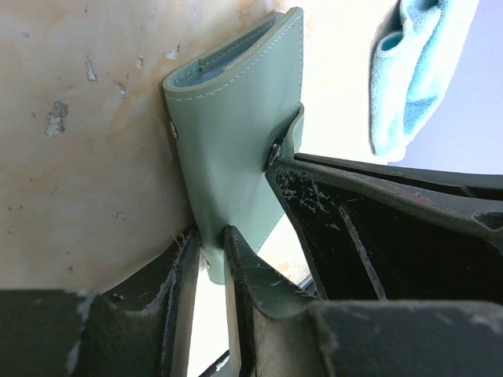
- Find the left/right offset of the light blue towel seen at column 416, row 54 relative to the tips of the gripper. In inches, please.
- Approximately 7.7 inches right.
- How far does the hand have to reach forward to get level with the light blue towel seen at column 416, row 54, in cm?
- 21.6 centimeters more.
